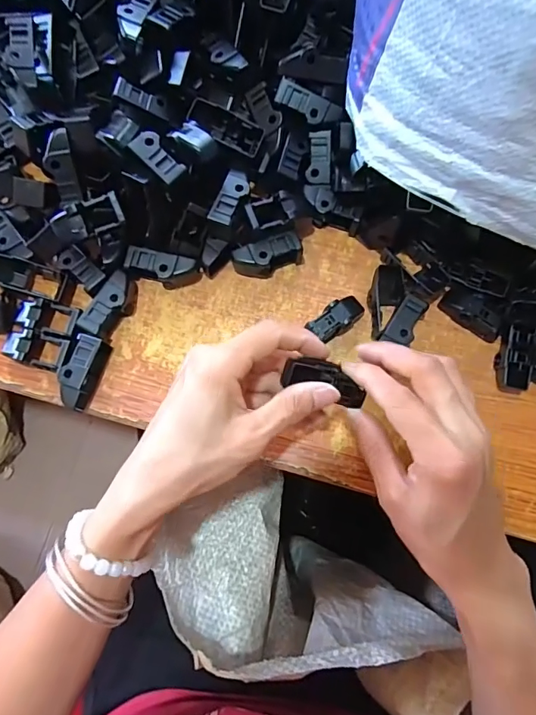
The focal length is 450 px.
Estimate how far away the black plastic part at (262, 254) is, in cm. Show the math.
Edge pixels: (234, 269), (302, 245)
Physical size ≈ 5.3 cm
Apparent size = √((302 - 234)² + (269 - 245)²) = 72 px
Depth = focal length · physical size / apparent size = 450 · 5.3 / 72 = 33.1 cm
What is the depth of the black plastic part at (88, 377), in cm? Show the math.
Edge pixels: (97, 337), (65, 406)
Physical size ≈ 5.1 cm
Apparent size = √((97 - 65)² + (406 - 337)²) = 76 px
Depth = focal length · physical size / apparent size = 450 · 5.1 / 76 = 30.2 cm
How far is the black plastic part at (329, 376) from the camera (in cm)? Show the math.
Edge pixels: (283, 367), (365, 393)
Physical size ≈ 4.9 cm
Apparent size = √((365 - 283)² + (393 - 367)²) = 86 px
Depth = focal length · physical size / apparent size = 450 · 4.9 / 86 = 25.6 cm
